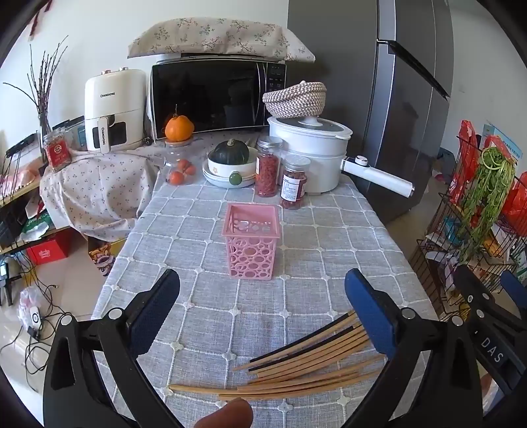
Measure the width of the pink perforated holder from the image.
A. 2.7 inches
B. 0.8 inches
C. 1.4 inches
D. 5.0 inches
A. 2.7 inches
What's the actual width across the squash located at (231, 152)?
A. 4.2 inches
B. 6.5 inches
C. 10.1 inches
A. 4.2 inches
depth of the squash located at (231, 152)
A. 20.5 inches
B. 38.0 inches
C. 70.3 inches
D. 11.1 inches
A. 20.5 inches
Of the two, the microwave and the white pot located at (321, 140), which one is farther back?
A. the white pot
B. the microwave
B. the microwave
